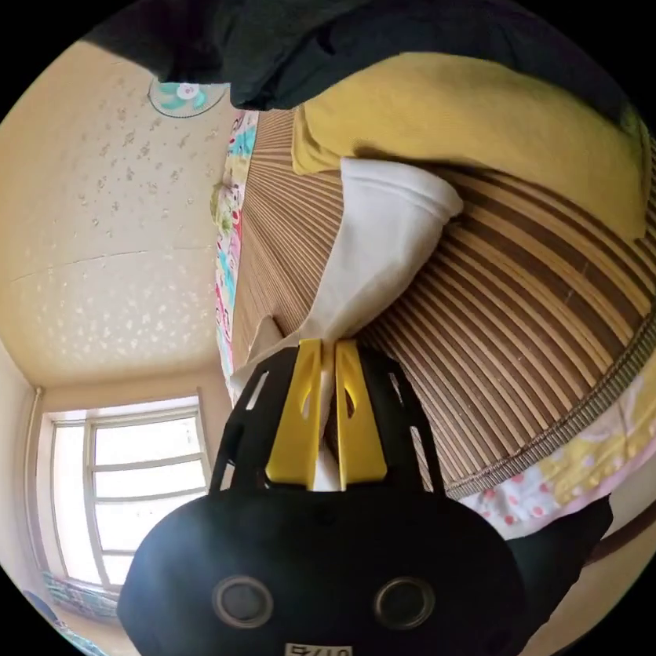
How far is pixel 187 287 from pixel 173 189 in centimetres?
79.1

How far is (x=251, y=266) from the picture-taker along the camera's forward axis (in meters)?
0.643

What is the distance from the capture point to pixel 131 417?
1.732 meters

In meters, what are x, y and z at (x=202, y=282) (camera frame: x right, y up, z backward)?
(-1.026, 0.387, -1.624)

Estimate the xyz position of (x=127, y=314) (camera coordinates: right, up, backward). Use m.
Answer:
(-1.731, 0.159, -1.427)

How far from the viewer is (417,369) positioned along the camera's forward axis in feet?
0.552

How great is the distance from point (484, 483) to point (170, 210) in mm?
1821

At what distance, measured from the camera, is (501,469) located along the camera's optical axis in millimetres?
103

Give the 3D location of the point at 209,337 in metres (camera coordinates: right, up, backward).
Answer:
(-1.184, -0.083, -2.013)

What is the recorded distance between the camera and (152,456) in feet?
5.277

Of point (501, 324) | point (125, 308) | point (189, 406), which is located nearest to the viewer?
point (501, 324)

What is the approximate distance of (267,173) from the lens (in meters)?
0.460

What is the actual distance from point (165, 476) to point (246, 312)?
2.183 meters

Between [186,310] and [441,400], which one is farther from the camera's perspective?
[186,310]

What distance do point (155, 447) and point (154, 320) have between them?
1.377 metres

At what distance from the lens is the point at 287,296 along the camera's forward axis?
402 mm

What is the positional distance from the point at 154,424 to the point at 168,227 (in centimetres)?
205.9

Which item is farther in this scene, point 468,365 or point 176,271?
point 176,271

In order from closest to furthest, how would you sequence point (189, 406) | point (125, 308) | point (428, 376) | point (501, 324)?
1. point (501, 324)
2. point (428, 376)
3. point (125, 308)
4. point (189, 406)

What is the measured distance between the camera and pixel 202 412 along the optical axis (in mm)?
1967

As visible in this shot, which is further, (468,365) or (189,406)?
(189,406)

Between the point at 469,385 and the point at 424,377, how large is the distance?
3.9 centimetres

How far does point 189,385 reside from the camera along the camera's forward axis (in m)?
2.082
